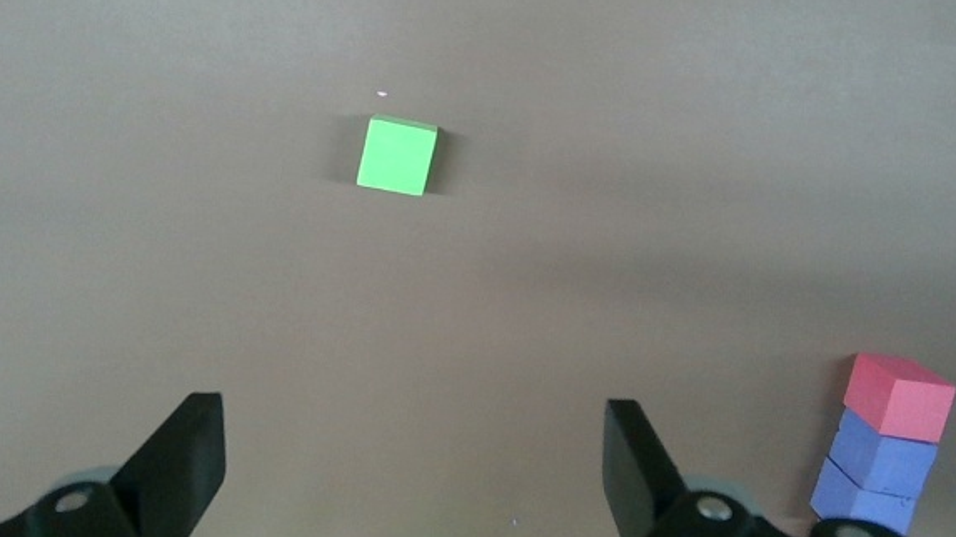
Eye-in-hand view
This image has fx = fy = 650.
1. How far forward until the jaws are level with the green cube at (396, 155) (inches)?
~16.3 inches.
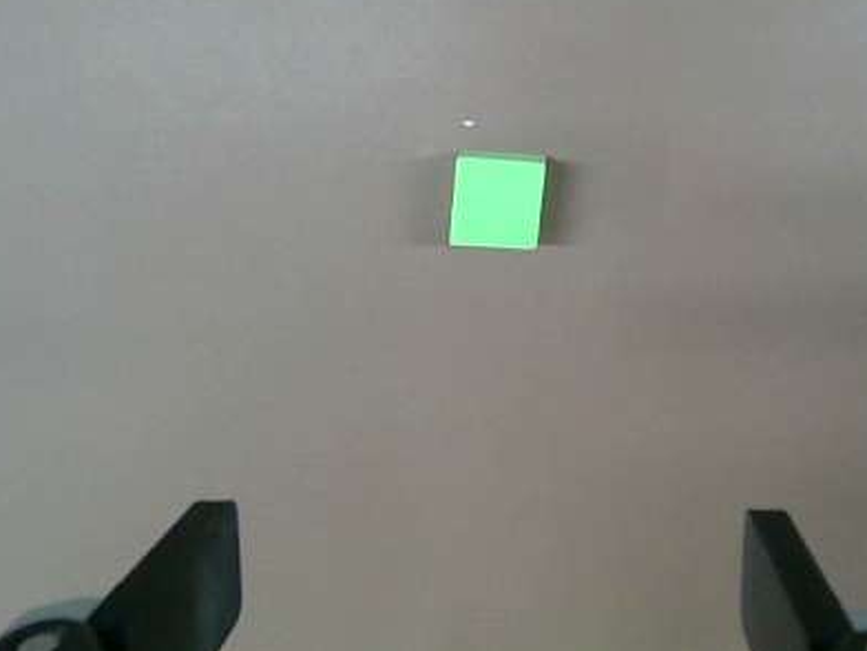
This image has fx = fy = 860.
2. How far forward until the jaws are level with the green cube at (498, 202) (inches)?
~16.5 inches.
